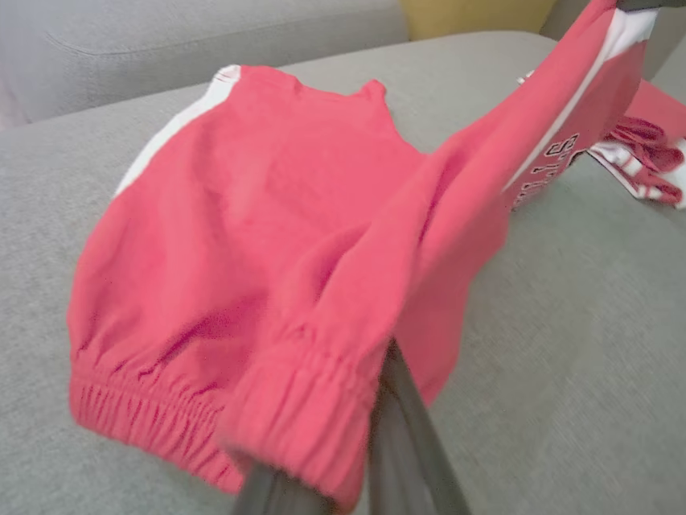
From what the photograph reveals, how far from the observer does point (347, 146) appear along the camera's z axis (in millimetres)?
275

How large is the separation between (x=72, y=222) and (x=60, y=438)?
0.390 ft

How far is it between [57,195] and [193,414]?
0.573 feet

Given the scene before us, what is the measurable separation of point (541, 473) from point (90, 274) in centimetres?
21.9

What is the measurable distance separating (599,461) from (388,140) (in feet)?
0.762

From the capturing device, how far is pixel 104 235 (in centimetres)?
17.7

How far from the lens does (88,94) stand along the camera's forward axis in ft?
1.414

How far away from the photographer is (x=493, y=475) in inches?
6.76

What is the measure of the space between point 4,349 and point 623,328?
33.0 centimetres

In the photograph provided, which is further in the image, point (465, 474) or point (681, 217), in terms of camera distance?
point (681, 217)

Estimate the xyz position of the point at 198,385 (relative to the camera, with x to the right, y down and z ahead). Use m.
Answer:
(-0.053, 0.047, 0.142)

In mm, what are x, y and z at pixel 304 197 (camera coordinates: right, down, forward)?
(-23, -35, 230)

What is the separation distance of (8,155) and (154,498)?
0.244 metres

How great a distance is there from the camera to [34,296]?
0.186m

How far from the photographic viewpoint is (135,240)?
183 millimetres

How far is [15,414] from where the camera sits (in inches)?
6.03

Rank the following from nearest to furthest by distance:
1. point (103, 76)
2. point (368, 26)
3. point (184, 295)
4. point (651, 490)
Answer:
point (184, 295), point (651, 490), point (103, 76), point (368, 26)

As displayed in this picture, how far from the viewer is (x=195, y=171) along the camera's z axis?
22.3 cm

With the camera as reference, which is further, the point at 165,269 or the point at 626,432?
the point at 626,432

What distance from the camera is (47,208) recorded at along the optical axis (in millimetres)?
222

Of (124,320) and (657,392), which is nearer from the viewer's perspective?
(124,320)

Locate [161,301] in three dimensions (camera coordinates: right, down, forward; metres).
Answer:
(-0.076, 0.018, 0.163)

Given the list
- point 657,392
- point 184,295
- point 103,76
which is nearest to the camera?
point 184,295
